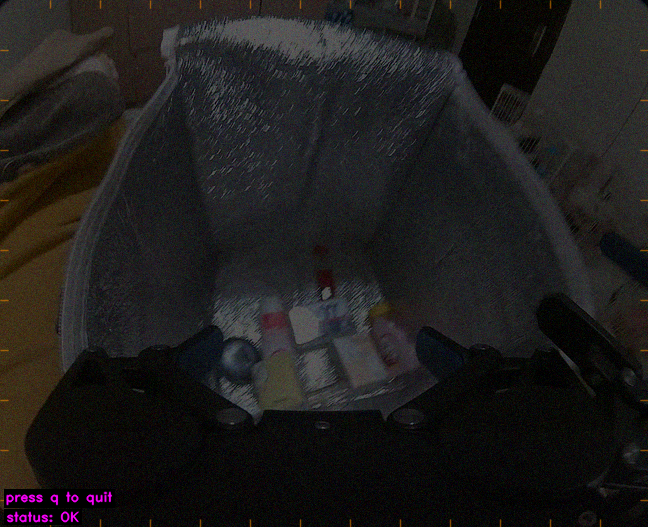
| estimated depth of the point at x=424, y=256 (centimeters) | 32.9 |
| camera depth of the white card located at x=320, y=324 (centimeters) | 41.4 |
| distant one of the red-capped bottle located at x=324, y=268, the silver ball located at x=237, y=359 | red-capped bottle |
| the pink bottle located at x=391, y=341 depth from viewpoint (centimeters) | 38.9 |
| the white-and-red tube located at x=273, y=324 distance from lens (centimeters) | 37.7 |
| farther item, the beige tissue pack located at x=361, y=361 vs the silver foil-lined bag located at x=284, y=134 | beige tissue pack |
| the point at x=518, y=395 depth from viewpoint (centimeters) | 5.8 |
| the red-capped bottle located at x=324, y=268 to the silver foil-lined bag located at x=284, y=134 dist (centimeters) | 23.6 |
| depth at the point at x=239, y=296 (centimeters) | 42.7 |
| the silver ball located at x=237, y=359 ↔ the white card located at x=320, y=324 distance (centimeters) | 12.5 |
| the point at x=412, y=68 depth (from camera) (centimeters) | 23.2 |
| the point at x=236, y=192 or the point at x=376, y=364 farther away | point at x=376, y=364 |
